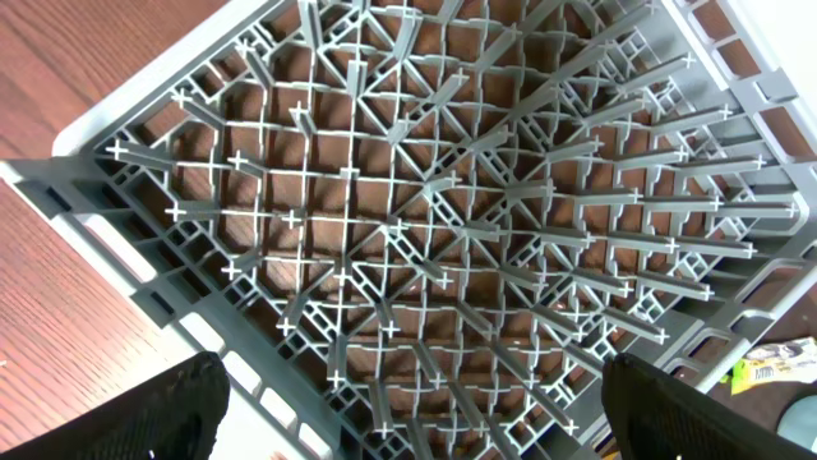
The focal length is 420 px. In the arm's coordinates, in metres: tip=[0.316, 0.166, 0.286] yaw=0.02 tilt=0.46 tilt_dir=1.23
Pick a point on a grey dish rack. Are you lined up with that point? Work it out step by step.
Grey dish rack: pixel (392, 123)
Where the gripper would land: (354, 259)
Gap right in the image ≈ 0.033 m
Gap up in the image ≈ 0.124 m
Image right, in the arm's axes = (cos(yaw), sin(yaw)) = (cos(0.02), sin(0.02)) = (1.000, 0.020)
Image up, in the arm's axes = (-sin(yaw), cos(yaw)) = (-0.020, 1.000)
Move = gap right × image right + gap up × image up = 0.033 × (1.000, 0.020) + 0.124 × (-0.020, 1.000) = (0.031, 0.125) m
Target = tip + move = (0.316, 0.166) + (0.031, 0.125) = (0.347, 0.291) m
Distance to move = √(0.031² + 0.125²) = 0.129 m
Lined up (within 0.02 m)? 0.129 ≥ 0.02, so no
